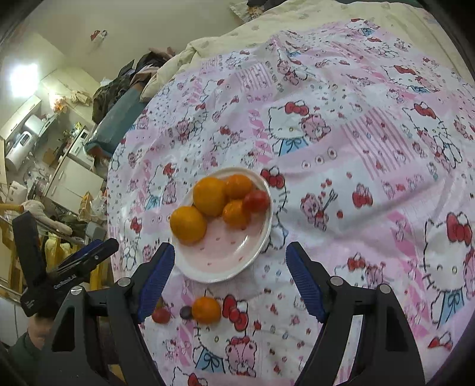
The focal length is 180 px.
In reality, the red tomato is 3.7 cm wide.
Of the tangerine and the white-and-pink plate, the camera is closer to the tangerine.
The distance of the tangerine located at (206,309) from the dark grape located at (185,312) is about 5.2 cm.
